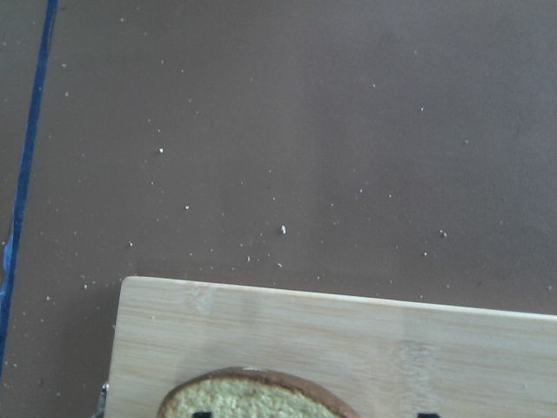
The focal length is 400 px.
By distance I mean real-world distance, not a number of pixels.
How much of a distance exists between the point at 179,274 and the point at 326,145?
117 millimetres

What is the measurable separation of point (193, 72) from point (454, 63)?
0.159 meters

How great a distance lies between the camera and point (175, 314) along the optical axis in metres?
0.222

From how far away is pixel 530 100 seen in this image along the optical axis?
20.7 cm

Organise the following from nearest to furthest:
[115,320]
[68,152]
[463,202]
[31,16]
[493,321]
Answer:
[493,321] → [463,202] → [115,320] → [68,152] → [31,16]

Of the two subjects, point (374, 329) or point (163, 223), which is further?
point (163, 223)

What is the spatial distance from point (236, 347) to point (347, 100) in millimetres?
151

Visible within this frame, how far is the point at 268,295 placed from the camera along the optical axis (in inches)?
8.34

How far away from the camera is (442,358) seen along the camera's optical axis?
0.610ft

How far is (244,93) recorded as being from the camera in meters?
0.252

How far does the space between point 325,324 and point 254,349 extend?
0.129 feet

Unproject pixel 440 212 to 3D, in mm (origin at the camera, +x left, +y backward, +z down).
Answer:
(-84, -210, 3)

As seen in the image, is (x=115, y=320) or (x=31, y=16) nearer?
(x=115, y=320)

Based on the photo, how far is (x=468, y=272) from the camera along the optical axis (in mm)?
202

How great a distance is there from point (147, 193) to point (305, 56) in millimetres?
131

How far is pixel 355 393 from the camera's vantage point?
0.193 metres

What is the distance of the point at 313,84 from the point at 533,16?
12.2 centimetres

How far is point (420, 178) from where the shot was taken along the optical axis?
0.708 ft

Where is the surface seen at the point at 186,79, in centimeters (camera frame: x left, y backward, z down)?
(6.1, -26.5, -8.4)

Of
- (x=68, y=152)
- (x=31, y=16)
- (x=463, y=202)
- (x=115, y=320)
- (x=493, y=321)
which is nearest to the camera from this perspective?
(x=493, y=321)

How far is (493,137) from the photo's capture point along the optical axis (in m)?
0.209

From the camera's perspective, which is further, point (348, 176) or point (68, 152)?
point (68, 152)

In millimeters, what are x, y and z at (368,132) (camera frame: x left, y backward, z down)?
(-50, -227, -42)
